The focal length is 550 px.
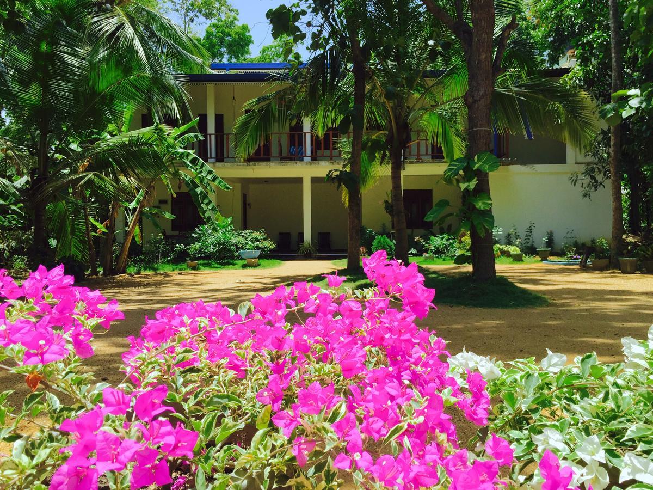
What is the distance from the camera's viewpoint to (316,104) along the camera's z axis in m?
10.5

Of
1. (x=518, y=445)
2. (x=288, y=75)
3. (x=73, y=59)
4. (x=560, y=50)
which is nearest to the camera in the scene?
(x=518, y=445)

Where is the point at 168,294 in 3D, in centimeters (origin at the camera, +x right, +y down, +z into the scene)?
(-257, 81, 898)

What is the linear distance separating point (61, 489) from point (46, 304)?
855mm

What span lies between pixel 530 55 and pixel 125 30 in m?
9.14

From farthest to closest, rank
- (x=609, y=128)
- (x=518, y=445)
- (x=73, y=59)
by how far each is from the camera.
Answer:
(x=609, y=128) > (x=73, y=59) > (x=518, y=445)

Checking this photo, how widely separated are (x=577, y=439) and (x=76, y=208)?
9304 millimetres

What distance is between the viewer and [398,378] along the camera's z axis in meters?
1.55

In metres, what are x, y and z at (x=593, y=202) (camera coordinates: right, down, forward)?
(7.87, -1.24, 16.25)

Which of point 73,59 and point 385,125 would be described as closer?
point 73,59

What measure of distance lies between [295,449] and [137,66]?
8846mm

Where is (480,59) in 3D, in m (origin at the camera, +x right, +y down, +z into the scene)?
(2.21, -2.66, 7.92)

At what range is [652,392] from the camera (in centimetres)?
146

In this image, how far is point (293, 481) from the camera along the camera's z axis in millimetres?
1107

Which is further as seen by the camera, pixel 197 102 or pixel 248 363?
pixel 197 102

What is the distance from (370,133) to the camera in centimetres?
1220

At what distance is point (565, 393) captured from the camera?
158 cm

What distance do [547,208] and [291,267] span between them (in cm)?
797

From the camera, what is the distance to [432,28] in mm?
9812

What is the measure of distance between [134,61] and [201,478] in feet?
29.6

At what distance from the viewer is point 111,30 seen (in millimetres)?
13008

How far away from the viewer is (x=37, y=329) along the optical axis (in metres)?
1.29

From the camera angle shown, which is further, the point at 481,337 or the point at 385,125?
the point at 385,125
